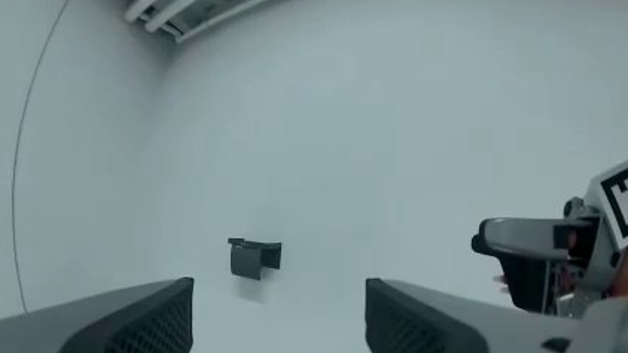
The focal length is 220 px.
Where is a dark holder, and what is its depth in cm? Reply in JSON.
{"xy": [250, 256], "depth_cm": 74.3}
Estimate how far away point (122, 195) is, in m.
1.325
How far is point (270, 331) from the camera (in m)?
0.734
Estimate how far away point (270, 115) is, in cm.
101.8
